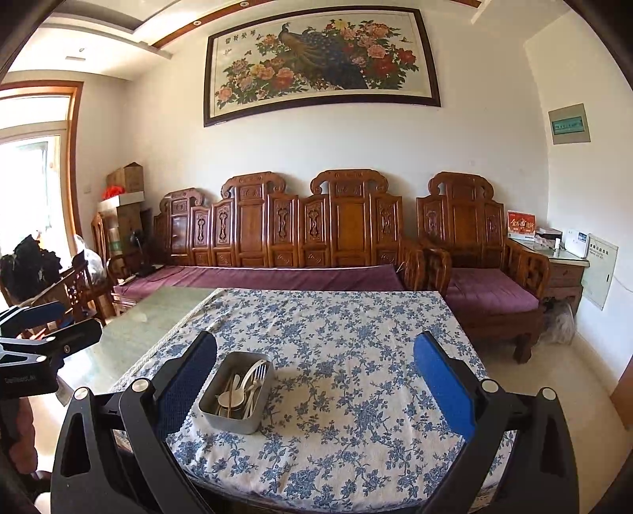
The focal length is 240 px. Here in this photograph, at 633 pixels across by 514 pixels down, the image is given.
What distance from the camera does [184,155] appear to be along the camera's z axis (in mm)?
1712

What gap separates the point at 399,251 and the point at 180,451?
1.516 meters

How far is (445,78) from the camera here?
1.180m

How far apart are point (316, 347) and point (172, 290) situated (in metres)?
0.848

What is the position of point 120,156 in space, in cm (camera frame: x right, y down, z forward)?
(-209.9, -119.6, 179.7)

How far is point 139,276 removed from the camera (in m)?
1.604

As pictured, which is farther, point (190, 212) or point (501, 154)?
point (190, 212)

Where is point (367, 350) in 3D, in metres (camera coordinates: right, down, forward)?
(0.144, 0.229, 0.634)

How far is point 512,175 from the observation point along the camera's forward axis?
1284 mm

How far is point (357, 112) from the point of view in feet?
4.630

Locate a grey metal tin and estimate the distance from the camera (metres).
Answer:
(234, 421), 0.367 metres

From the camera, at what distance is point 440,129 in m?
1.329

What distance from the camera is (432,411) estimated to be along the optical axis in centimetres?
40.1

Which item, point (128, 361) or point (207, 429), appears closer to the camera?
point (207, 429)

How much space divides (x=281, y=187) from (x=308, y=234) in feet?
1.272

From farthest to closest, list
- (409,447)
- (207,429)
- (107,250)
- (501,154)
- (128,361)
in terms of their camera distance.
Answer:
(107,250) → (501,154) → (128,361) → (207,429) → (409,447)

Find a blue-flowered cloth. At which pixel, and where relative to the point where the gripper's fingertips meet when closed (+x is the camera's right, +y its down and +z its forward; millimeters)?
[336, 336], offset (64, 171, 574)

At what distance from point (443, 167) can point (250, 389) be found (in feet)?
5.525

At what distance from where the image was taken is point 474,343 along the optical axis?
104.9 centimetres
